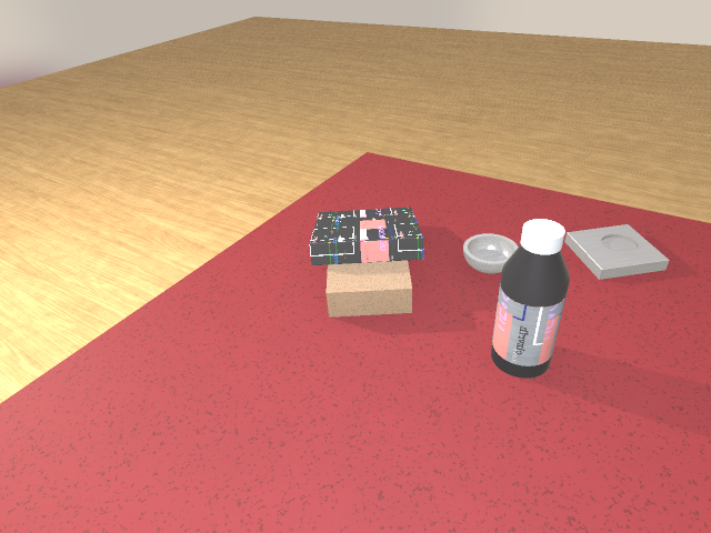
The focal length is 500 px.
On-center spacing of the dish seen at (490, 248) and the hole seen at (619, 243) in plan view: 15cm
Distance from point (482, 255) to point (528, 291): 20cm
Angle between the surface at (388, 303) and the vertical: 0°
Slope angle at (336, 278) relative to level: 0°
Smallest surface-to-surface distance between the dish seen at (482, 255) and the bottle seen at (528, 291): 9cm
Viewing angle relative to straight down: 54°
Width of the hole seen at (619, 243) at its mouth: 4cm
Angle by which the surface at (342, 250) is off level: 75°
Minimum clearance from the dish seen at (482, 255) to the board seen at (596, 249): 7cm
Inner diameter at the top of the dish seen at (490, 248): 5cm
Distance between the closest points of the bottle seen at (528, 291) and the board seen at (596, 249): 13cm
